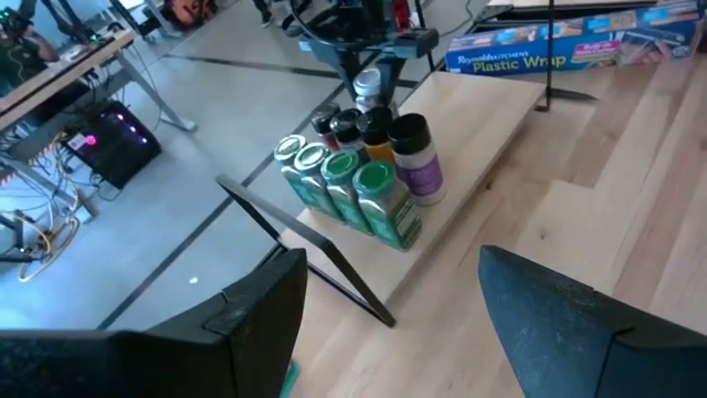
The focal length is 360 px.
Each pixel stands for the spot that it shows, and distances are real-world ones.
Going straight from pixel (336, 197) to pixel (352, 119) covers 0.10 m.
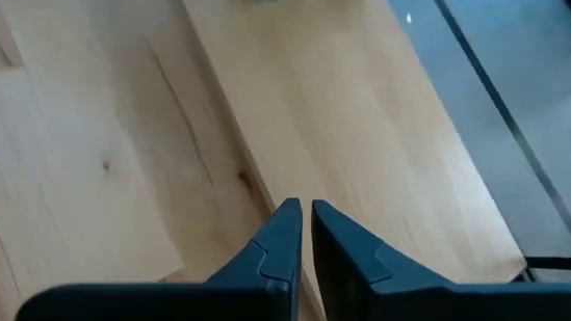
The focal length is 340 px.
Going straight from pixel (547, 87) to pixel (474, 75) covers 0.59 m.
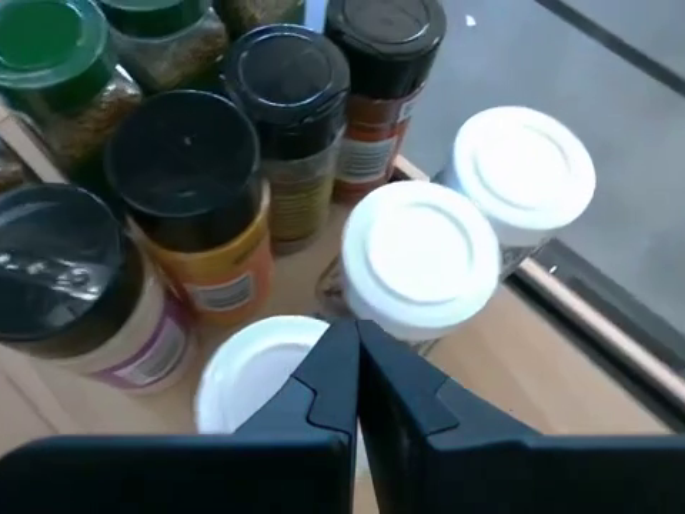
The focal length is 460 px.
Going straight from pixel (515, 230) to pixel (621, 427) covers 0.15 m.
